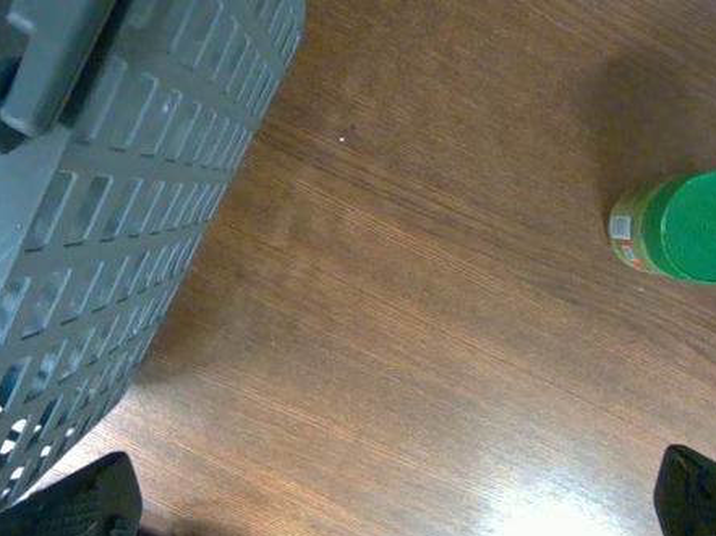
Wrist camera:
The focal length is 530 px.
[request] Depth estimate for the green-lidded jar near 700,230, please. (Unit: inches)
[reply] 12.0
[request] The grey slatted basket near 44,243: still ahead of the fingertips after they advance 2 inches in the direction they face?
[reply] yep
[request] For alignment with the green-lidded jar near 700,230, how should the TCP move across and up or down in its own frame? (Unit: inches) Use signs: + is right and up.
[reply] (6.8, -1.2)
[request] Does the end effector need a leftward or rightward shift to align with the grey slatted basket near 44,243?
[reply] left
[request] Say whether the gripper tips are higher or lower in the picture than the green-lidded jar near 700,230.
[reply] lower
